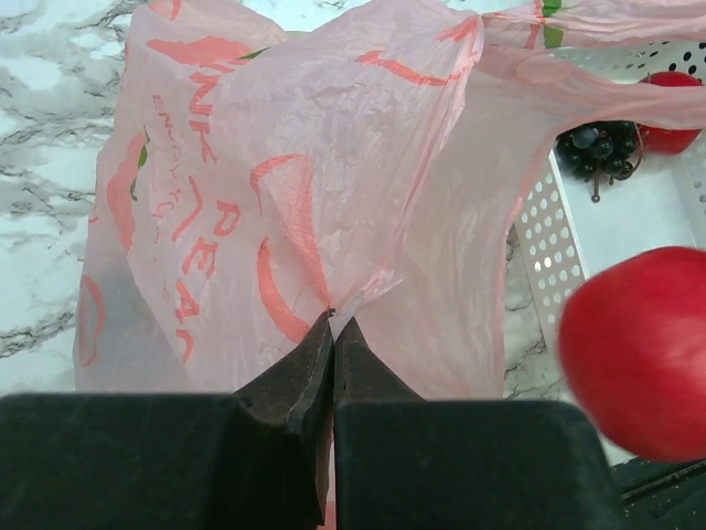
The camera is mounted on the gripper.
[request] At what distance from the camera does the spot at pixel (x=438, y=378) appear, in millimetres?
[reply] Relative to the camera, the spot at pixel (x=438, y=378) sits at a depth of 318 millimetres.
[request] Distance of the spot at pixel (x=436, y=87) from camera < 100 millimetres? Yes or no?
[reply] no
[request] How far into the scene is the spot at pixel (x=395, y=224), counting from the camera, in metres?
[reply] The camera sees the spot at pixel (x=395, y=224) at a depth of 0.145 metres.
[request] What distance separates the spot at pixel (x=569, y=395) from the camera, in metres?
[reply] Seen from the camera, the spot at pixel (x=569, y=395) lies at a depth of 0.368 metres.
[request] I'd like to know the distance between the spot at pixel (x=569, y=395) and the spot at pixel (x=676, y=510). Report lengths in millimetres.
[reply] Between the spot at pixel (x=569, y=395) and the spot at pixel (x=676, y=510), the distance is 127 millimetres.
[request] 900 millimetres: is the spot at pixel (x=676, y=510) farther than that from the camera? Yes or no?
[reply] no
